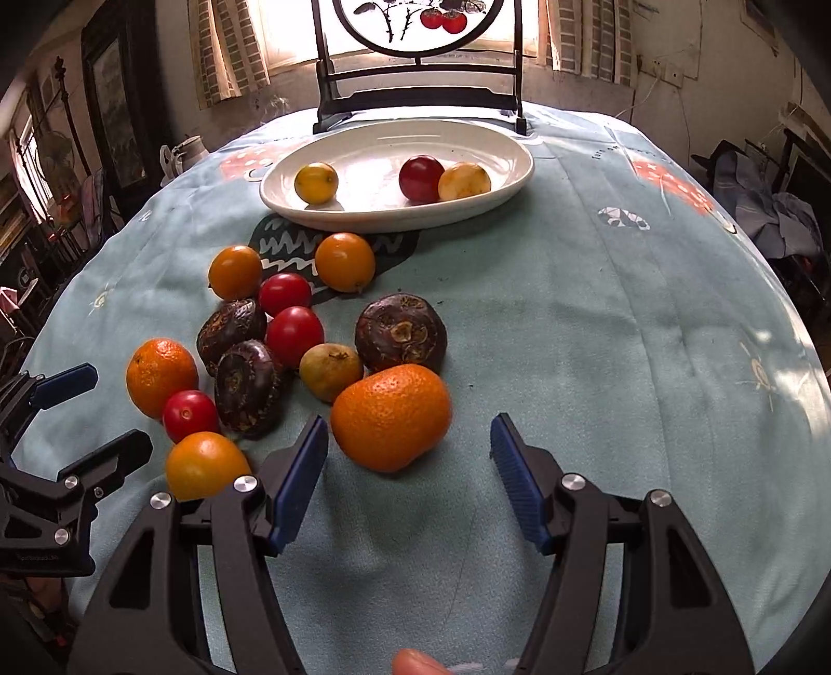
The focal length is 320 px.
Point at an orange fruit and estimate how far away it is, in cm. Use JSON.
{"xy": [393, 416], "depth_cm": 10.1}
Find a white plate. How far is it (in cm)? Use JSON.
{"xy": [367, 156], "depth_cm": 33.0}
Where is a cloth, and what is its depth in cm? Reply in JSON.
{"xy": [607, 308], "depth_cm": 15.9}
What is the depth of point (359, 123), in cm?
46.1
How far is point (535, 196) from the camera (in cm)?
24.4
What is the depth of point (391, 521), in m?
0.11
